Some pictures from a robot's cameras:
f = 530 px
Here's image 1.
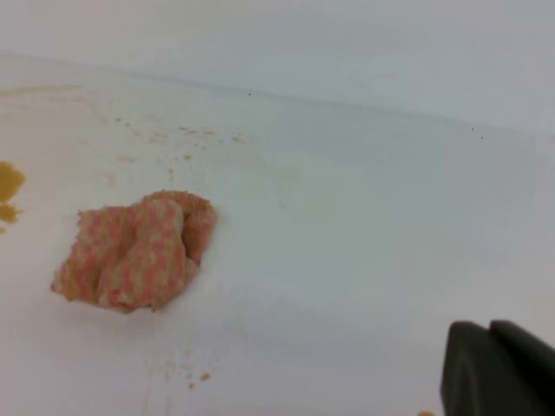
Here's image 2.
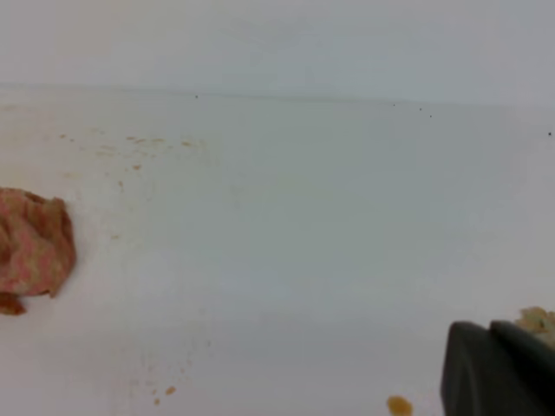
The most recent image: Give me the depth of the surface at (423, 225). 0.329 metres
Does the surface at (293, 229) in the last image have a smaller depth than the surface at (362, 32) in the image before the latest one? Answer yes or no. yes
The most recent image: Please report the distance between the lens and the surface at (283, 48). 0.411 metres
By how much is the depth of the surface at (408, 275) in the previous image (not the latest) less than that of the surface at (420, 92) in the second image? 0.061 metres
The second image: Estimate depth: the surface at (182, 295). 0.288 metres
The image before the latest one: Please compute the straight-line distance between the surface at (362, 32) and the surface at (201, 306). 0.331 metres
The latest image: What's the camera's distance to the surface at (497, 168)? 0.372 metres
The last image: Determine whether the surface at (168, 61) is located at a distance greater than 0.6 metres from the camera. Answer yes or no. no
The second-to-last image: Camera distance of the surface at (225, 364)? 0.304 metres
